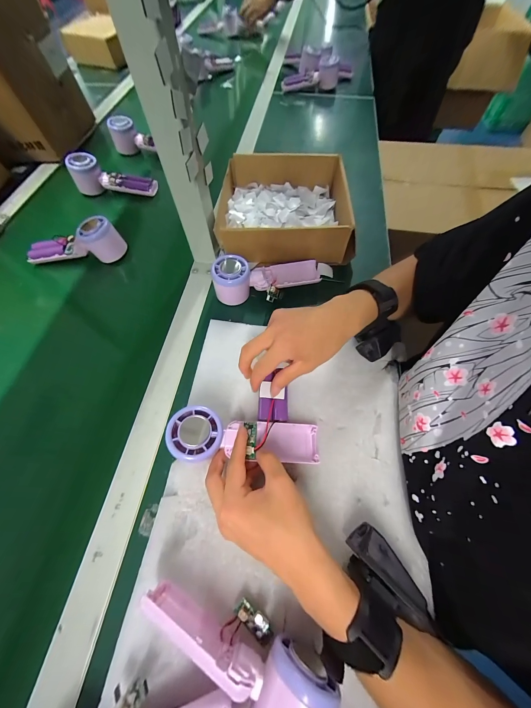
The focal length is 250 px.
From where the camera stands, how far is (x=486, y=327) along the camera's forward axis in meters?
0.211

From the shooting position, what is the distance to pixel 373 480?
0.922 ft

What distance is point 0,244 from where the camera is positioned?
1.670 ft

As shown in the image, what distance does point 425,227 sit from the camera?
2.602ft

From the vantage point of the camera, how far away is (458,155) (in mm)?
705

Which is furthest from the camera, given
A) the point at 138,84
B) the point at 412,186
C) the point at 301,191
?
the point at 412,186

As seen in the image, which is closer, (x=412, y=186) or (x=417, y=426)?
(x=417, y=426)

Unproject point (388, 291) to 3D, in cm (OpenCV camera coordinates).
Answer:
(15.1, -7.6, 30.9)

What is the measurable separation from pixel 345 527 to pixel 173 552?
0.176m

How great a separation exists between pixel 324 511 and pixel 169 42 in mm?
480

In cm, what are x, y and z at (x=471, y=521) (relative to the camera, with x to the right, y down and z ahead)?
(16.4, 13.3, 20.1)

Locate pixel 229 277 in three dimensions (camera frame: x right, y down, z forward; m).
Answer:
(-0.051, -0.109, 0.360)

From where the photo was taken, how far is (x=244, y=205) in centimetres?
46.1

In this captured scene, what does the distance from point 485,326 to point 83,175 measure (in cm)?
71.0

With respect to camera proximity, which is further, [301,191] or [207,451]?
[301,191]

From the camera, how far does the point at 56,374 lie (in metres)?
0.526

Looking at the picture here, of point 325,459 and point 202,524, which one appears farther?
point 325,459

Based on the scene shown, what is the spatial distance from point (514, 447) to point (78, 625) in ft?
1.320

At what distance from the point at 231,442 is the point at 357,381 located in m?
0.181

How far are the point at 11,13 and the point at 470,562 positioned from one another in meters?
1.029

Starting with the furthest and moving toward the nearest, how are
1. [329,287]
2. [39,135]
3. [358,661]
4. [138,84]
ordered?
1. [39,135]
2. [329,287]
3. [138,84]
4. [358,661]

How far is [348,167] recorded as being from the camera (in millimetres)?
581

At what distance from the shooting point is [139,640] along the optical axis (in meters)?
0.225
